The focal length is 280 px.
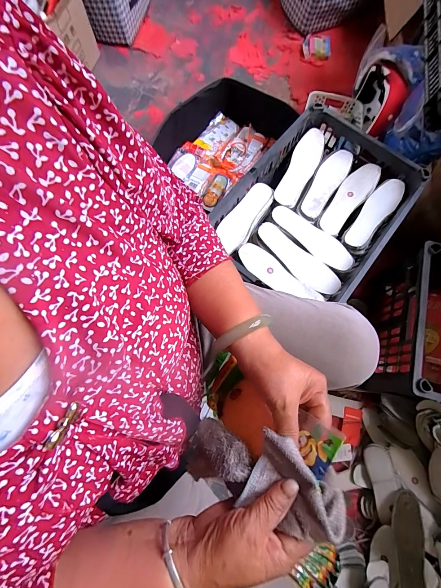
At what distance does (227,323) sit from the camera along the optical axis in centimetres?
30.5

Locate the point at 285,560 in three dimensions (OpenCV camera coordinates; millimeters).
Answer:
(54, 222, 232)

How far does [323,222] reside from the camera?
0.70 meters

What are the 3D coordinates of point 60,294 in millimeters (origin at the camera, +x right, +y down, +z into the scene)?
(-98, 1, 173)

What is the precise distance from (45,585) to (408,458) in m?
0.79

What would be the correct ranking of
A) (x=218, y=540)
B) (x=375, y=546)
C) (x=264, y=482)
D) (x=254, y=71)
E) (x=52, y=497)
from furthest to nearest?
(x=254, y=71) > (x=375, y=546) > (x=264, y=482) > (x=218, y=540) > (x=52, y=497)

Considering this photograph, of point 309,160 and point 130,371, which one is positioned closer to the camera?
point 130,371

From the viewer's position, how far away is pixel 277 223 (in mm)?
696

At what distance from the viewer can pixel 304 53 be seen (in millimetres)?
1179

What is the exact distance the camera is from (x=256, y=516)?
0.779 feet

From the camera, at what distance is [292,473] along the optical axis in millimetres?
259

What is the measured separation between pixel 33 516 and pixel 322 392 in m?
0.24

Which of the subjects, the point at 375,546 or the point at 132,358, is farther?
the point at 375,546

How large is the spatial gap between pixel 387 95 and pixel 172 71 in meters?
0.79

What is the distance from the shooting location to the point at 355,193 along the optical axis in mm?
731

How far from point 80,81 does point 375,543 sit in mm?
995

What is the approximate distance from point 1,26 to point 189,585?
389 millimetres

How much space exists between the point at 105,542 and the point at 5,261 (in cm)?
27.5

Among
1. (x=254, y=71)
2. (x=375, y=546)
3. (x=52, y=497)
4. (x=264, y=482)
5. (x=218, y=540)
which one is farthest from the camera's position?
(x=254, y=71)

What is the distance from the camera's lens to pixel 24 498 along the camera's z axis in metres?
0.17

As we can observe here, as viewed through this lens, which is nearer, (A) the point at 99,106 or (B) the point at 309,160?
(A) the point at 99,106

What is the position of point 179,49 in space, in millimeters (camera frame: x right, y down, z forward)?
(-172, -1028, 1213)

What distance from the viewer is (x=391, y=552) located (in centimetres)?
65.0
